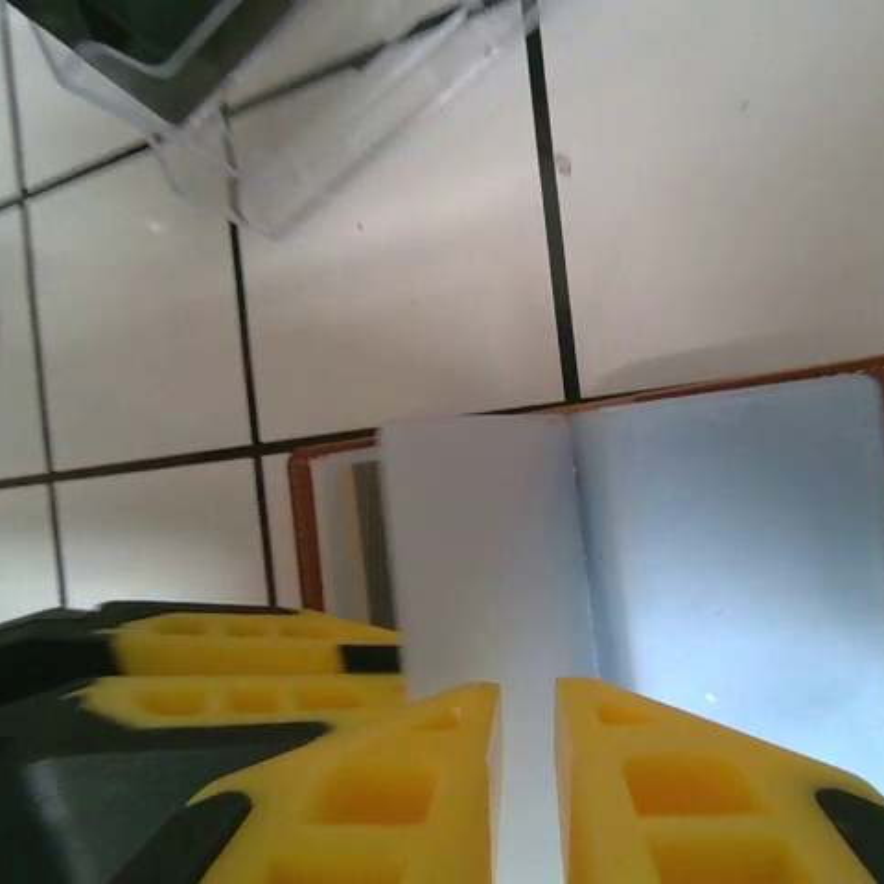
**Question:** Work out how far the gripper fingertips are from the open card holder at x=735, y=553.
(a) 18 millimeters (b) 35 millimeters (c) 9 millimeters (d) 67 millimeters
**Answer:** (d) 67 millimeters

